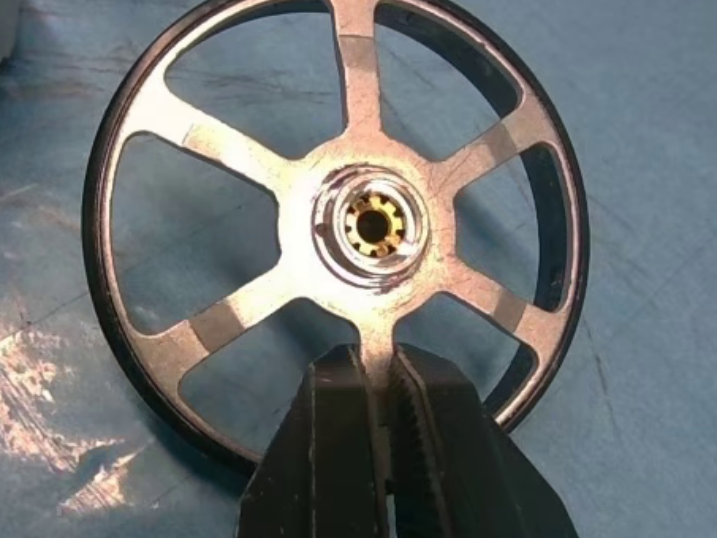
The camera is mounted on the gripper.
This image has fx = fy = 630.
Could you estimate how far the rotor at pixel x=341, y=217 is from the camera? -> 9.7 centimeters
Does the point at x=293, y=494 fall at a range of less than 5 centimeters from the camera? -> Nope
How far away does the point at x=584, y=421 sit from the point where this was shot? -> 13.2 centimeters
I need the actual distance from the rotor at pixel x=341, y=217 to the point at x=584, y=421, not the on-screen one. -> 7.2 centimeters
